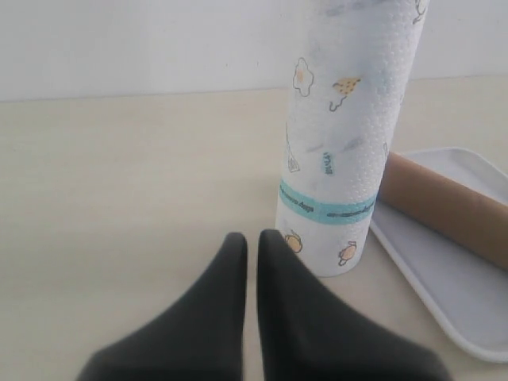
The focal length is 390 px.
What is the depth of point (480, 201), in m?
0.346
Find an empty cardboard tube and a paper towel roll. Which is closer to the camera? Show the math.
Empty cardboard tube: at (445, 207), depth ~ 35.9 cm
Paper towel roll: at (349, 144), depth ~ 26.8 cm
Compare the depths: 26.8 < 35.9
Closer to the camera: paper towel roll
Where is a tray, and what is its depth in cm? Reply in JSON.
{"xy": [445, 294], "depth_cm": 32.4}
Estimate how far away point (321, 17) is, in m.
0.235
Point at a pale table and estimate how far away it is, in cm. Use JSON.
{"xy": [119, 182], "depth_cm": 45.0}
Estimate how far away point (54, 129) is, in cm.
55.2
